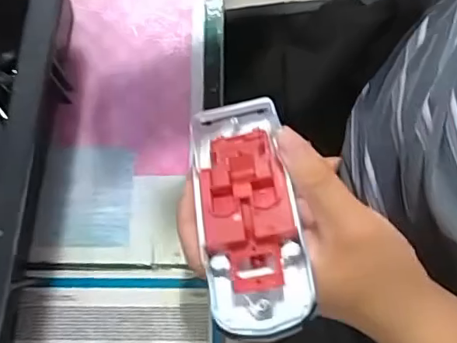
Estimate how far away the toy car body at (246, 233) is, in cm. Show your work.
Edge pixels: (228, 105), (270, 340)
Physical span ≈ 13.2 cm
Span in pixels = √((270 − 228)² + (340 − 105)²) = 239 px
Focal length ≈ 500 px
Distance from the camera = focal length × physical span ÷ span in pixels = 500 × 13.2 ÷ 239 = 27.6 cm
